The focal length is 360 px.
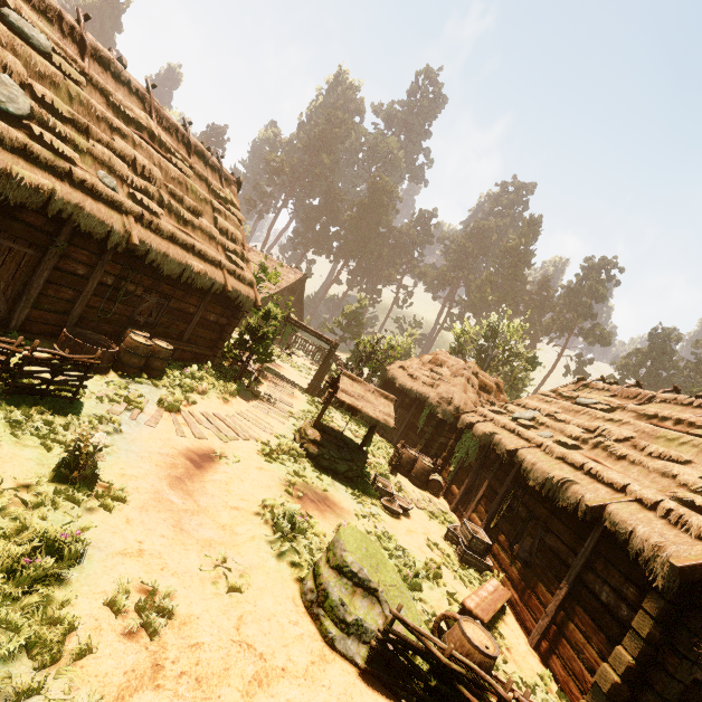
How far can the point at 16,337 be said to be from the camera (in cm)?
863

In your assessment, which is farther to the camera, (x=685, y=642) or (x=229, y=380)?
(x=229, y=380)

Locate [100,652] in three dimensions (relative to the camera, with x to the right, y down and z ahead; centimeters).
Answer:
(-253, 304, 360)

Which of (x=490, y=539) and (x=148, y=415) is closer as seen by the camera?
(x=148, y=415)

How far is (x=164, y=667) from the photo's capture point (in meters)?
3.78

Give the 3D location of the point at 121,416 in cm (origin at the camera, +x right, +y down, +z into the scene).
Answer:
(-512, 146, 800)

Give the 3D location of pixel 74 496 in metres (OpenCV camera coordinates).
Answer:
(-4.05, 2.13, 5.25)

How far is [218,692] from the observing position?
3.90m

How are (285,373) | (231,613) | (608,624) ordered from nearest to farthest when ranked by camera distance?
(231,613)
(608,624)
(285,373)

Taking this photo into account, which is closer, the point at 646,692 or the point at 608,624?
the point at 646,692

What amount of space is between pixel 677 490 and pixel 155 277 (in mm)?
14514

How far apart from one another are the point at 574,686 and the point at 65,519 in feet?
30.1

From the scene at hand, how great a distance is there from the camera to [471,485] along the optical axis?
46.8 feet

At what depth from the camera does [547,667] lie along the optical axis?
7309mm

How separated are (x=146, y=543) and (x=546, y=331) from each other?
6152 cm

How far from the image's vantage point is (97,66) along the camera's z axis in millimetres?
10482

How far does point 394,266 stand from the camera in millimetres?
64855

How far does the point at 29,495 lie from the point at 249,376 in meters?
12.7

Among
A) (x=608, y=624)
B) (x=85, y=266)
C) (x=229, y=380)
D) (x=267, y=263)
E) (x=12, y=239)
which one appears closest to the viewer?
(x=608, y=624)

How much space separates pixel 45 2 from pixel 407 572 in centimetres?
1624

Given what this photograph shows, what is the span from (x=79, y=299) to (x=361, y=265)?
56.7 metres

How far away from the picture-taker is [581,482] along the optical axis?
8794 millimetres

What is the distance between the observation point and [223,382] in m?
13.6
